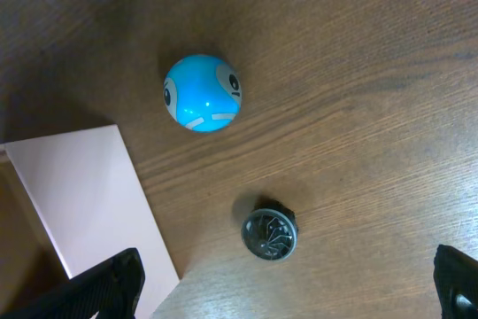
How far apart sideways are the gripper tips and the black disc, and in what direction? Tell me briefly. It comes to 1.0 cm to the left.
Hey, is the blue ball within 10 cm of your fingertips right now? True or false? false
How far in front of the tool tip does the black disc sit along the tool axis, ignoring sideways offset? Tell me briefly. 13.6 cm ahead.
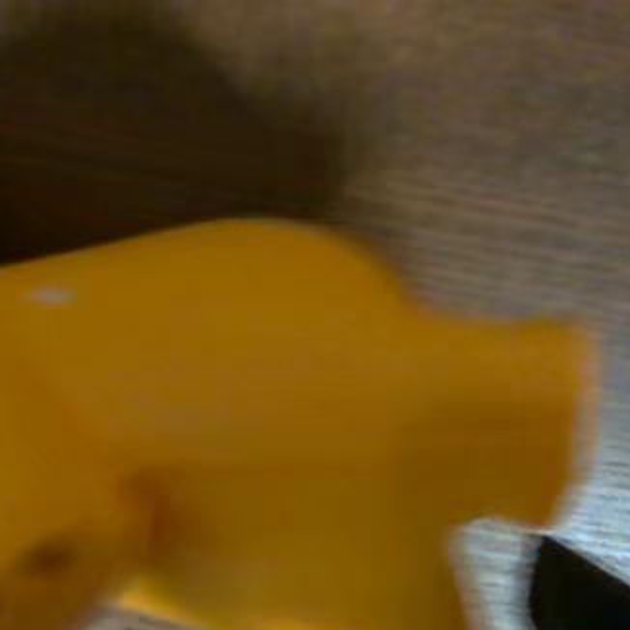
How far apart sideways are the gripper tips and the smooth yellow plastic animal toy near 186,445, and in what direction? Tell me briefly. It comes to 0.8 cm to the left.
